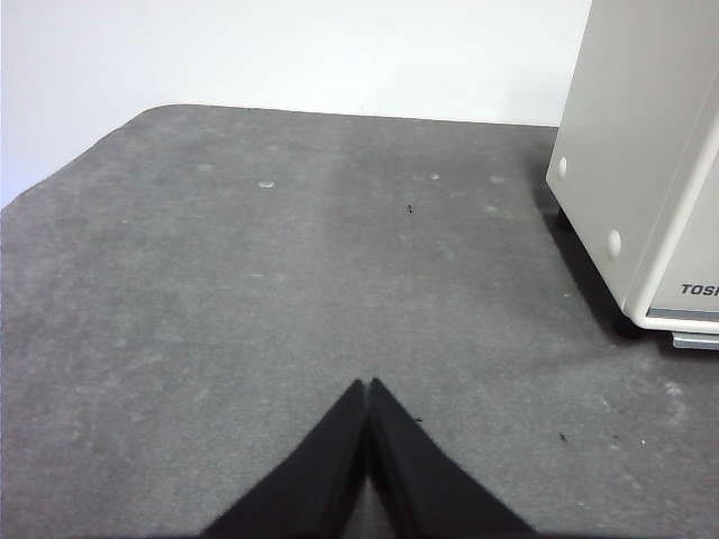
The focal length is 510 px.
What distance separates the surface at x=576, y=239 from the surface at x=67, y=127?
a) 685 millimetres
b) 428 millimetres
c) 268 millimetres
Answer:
a
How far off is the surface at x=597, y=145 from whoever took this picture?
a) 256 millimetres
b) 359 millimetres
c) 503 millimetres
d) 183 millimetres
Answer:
b
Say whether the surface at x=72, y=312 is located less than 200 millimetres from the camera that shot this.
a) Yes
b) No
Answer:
b
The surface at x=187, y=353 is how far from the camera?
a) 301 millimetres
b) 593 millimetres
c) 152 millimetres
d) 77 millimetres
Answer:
a
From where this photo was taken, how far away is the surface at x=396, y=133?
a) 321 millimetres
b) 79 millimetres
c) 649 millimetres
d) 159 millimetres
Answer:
c
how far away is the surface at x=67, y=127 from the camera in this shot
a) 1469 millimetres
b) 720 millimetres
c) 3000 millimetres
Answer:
b
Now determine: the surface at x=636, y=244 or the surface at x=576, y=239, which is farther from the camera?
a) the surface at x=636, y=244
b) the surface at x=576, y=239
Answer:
b
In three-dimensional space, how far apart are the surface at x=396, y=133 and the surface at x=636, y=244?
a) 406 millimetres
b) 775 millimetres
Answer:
a
